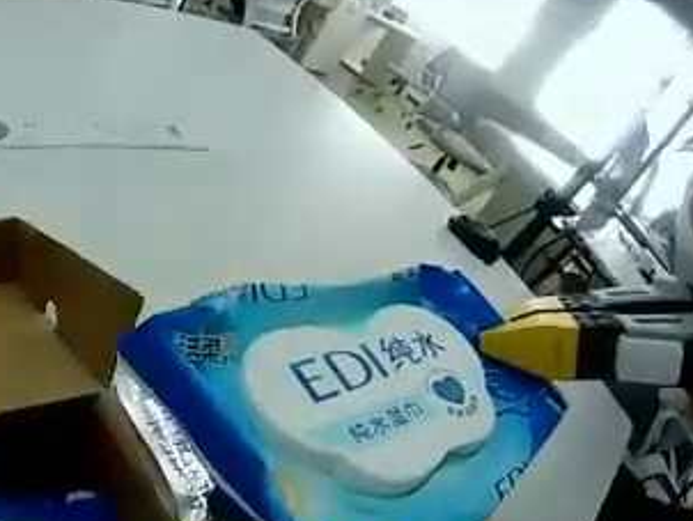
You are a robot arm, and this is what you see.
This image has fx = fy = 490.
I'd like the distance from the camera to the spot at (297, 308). Roughly 16.8 cm.
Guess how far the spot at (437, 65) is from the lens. Somewhere near 378.7 cm.
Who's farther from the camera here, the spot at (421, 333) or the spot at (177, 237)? I think the spot at (177, 237).
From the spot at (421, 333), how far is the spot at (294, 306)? Roughly 5.6 cm in a straight line.
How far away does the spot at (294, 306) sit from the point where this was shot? The depth is 16.8 cm.
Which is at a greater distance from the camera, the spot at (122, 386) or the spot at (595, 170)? Looks like the spot at (595, 170).
